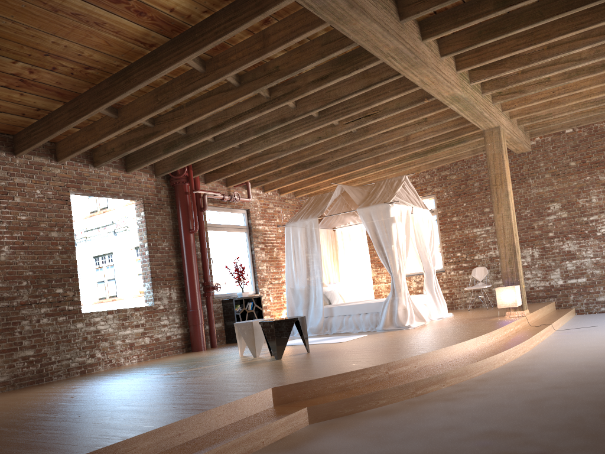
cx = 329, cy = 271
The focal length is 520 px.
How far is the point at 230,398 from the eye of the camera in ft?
13.9

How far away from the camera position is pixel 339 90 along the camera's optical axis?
702cm

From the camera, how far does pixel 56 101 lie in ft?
20.7

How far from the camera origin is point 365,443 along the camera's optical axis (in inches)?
142

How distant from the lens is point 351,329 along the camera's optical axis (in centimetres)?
903

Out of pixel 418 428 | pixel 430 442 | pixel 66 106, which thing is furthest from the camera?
pixel 66 106

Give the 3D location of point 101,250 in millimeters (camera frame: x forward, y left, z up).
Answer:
(26546, 11545, 1107)

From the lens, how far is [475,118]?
7.97 metres

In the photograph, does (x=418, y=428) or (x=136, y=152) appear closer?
(x=418, y=428)

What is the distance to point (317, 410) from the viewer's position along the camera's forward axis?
4352 millimetres

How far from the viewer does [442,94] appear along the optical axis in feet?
22.2

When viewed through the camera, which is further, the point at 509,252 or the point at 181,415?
the point at 509,252

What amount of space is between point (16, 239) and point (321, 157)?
17.5 feet

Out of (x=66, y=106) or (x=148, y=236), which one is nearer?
(x=66, y=106)

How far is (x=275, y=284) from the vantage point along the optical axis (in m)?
11.5

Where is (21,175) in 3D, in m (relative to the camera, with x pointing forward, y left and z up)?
(7.09, 4.18, 1.32)

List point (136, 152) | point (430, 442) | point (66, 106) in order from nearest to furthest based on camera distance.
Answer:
point (430, 442), point (66, 106), point (136, 152)

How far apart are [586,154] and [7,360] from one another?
1041 centimetres

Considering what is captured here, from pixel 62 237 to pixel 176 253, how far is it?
6.84ft

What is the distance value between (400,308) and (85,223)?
23446 mm

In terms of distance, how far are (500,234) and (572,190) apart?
114 inches

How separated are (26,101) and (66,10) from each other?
1.99m

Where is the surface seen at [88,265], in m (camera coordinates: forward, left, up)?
(27.17, 12.49, 0.36)
